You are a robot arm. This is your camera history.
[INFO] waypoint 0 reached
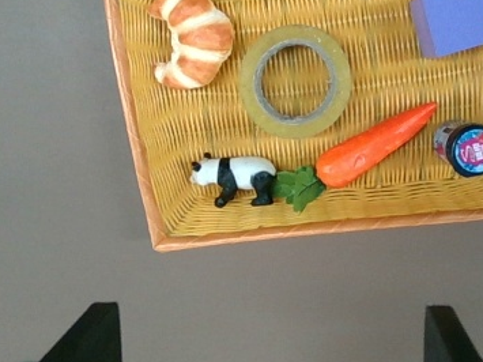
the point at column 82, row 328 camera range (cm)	14
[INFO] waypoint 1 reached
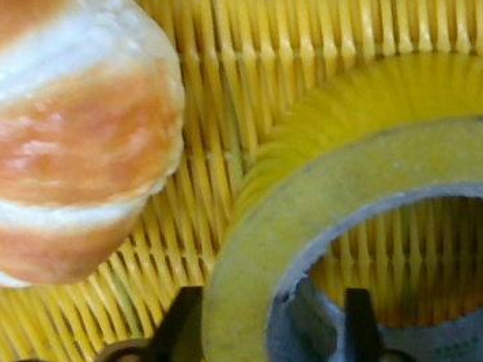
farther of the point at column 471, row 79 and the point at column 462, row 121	point at column 471, row 79
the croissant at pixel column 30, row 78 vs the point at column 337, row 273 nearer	croissant at pixel column 30, row 78
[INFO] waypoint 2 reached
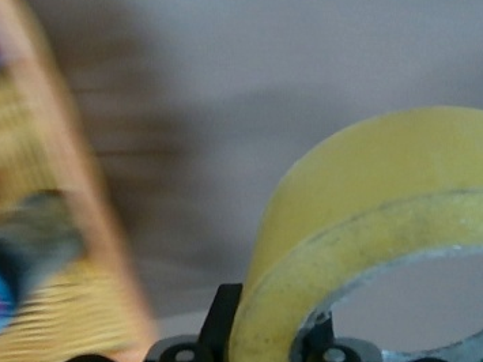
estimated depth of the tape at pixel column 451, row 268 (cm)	31
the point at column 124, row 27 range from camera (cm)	28
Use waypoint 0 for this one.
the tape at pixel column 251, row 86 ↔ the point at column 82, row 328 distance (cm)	40
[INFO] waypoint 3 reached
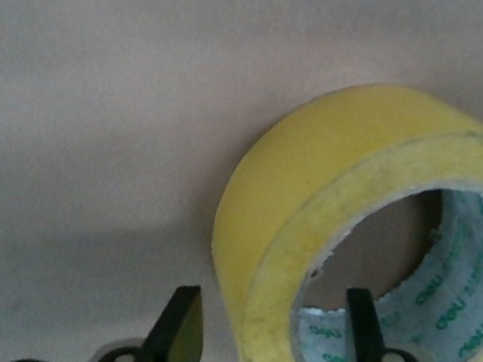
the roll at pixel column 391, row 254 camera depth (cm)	20
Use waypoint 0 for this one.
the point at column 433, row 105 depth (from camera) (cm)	52
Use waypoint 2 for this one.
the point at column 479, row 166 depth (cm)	11
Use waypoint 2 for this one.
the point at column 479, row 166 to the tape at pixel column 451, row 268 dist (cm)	22
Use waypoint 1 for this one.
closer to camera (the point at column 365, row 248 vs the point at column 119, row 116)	point at column 119, row 116
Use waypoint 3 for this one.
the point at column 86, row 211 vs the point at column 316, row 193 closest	point at column 316, row 193
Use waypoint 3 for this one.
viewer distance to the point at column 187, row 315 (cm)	15
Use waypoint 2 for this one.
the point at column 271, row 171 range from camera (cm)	30
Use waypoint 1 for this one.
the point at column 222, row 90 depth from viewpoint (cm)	15
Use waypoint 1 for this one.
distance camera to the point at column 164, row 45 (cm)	12
